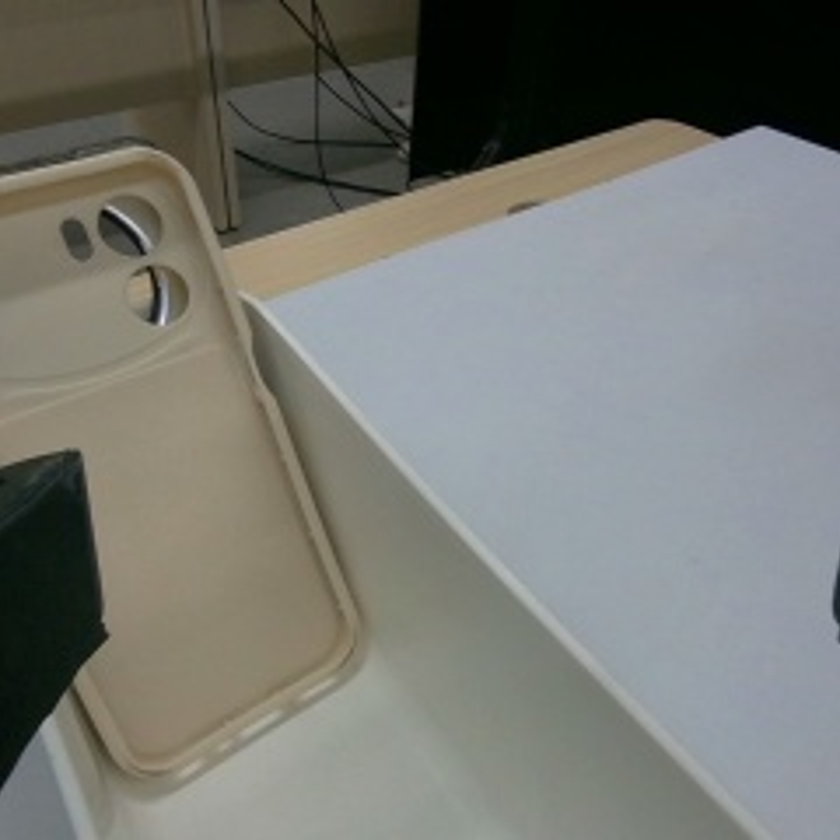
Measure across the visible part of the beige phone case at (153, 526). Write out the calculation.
Real span ≈ 17.2 cm
Edges: (20, 174), (233, 737)
Span in the image = √((233 - 20)² + (737 - 174)²) = 602 px
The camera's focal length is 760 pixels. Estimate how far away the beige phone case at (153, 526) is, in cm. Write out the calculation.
Depth = focal length · real span / span in the image = 760 · 17.2 / 602 = 21.7 cm
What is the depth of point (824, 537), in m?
0.306
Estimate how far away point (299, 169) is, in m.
2.064
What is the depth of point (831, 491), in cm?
32.5
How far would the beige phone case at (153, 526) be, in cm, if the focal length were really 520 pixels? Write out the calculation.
Depth = focal length · real span / span in the image = 520 · 17.2 / 602 = 14.9 cm
